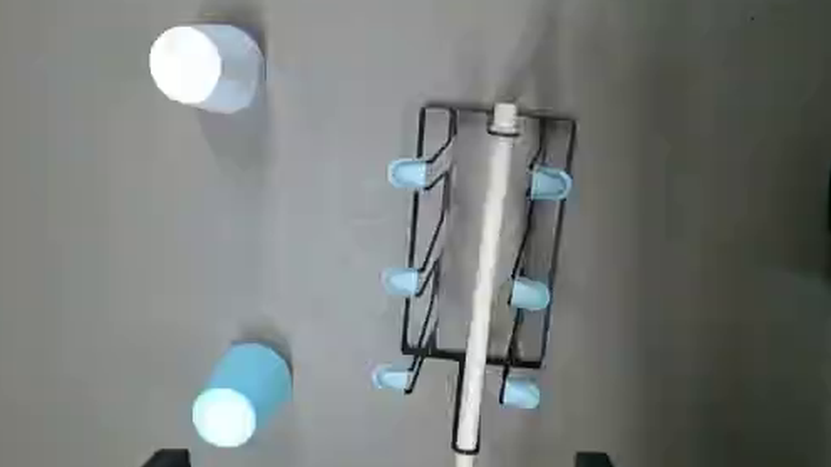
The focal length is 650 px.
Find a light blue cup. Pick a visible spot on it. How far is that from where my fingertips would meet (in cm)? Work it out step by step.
Where the fingertips would meet: at (387, 461), depth ≈ 15.6 cm
Light blue cup: at (248, 384), depth ≈ 55.4 cm
Ahead = object depth - fingertip depth = 55.4 - 15.6 = 39.8 cm
Right of the fingertips ≈ -13.9 cm
Down from the fingertips ≈ 6.4 cm
Total distance = sqrt(ahead^2 + right^2 + down^2) = sqrt(39.8^2 + (-13.9)^2 + 6.4^2) = 42.6 cm
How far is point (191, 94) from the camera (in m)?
0.494
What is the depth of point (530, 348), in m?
0.607
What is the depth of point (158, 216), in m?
0.606
